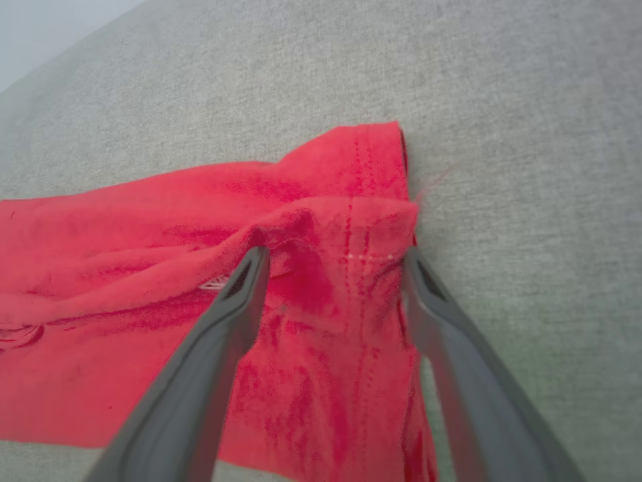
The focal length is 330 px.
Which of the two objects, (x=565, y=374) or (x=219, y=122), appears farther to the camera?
(x=219, y=122)

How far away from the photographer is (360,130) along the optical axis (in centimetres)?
13.6

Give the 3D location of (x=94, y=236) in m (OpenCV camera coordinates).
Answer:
(-0.128, -0.003, 0.186)

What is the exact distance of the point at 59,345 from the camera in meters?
0.179

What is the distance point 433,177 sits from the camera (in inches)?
5.00

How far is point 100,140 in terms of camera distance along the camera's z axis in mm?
236

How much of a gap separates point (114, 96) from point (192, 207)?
0.171m

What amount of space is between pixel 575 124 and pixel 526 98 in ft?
0.068

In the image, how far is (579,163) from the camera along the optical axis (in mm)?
109

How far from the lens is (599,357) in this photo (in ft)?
0.302

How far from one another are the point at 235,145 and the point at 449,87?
10.9 cm

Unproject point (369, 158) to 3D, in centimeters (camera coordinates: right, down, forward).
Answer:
(2.0, -3.4, 13.3)

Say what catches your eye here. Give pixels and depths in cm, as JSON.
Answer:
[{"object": "garment", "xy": [104, 268], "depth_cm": 17.5}]

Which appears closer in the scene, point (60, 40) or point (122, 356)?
point (122, 356)

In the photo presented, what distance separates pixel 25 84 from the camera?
1.368 ft

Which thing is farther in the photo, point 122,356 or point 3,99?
point 3,99

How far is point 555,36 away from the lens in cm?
12.7

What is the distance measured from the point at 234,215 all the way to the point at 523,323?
0.121 meters
